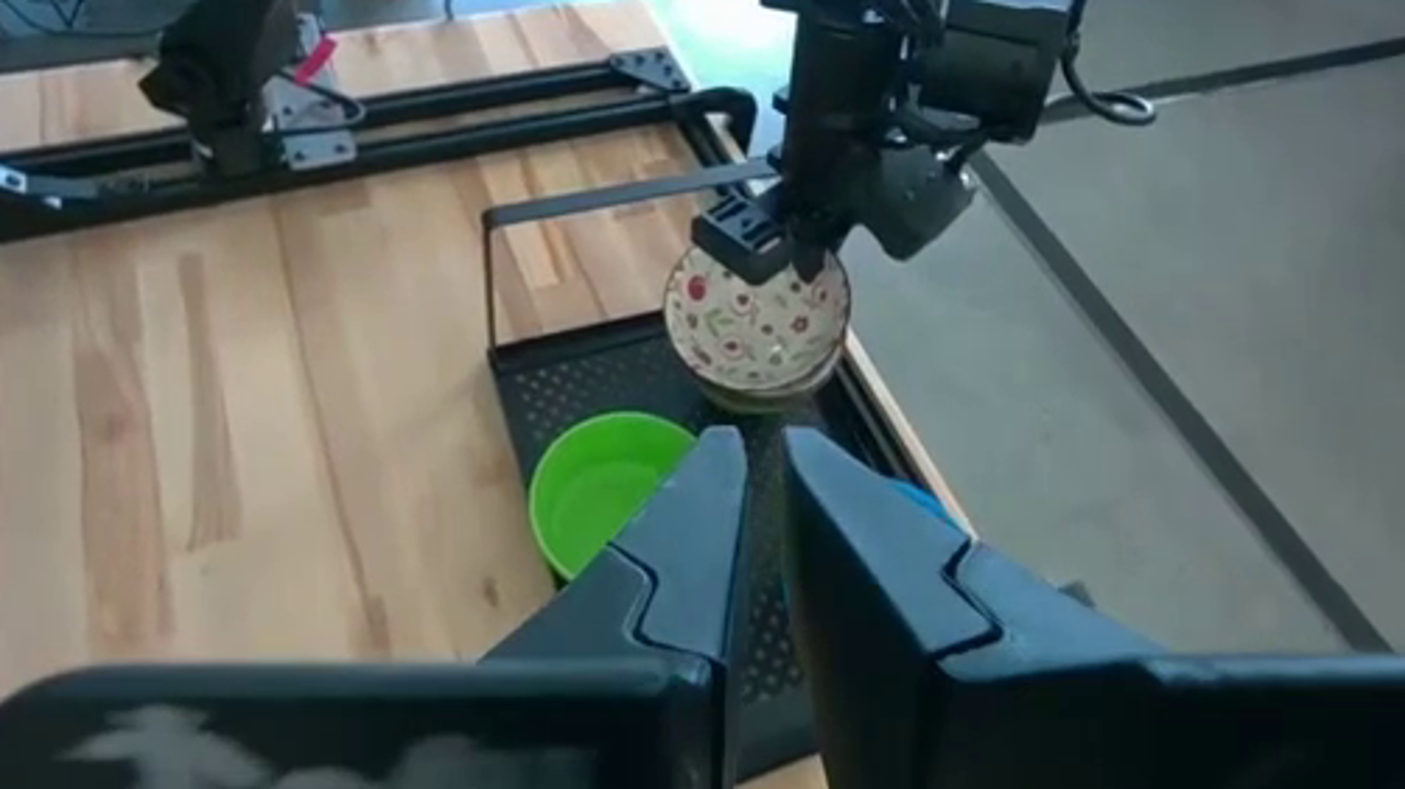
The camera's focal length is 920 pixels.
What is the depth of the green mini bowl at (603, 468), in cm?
56.7
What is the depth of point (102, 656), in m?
0.503
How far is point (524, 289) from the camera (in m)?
0.699
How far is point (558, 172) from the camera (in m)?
0.780
